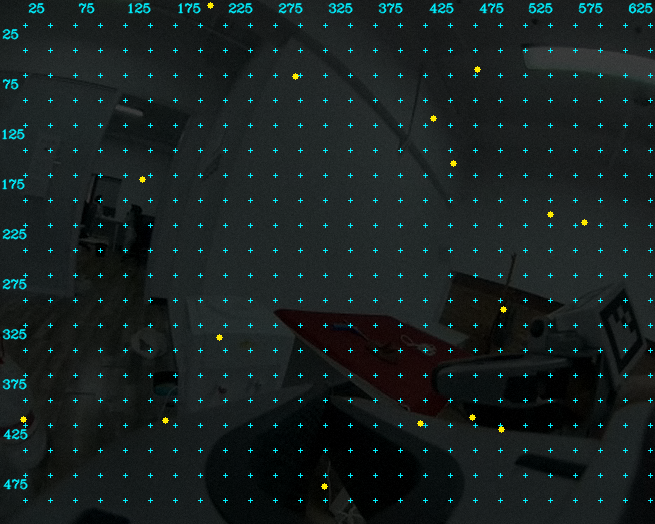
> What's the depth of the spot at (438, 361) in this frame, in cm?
about 94.8 centimeters
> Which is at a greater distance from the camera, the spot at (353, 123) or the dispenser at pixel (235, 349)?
the spot at (353, 123)
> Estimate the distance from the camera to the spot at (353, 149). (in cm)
about 123.1 centimeters
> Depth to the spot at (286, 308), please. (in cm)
about 112.4 centimeters
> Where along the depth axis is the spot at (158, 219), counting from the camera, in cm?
about 215.5 centimeters
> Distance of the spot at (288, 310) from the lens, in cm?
about 111.5 centimeters
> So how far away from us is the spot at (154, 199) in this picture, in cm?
about 405.5 centimeters
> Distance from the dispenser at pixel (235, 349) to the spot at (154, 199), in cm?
about 539.6 centimeters
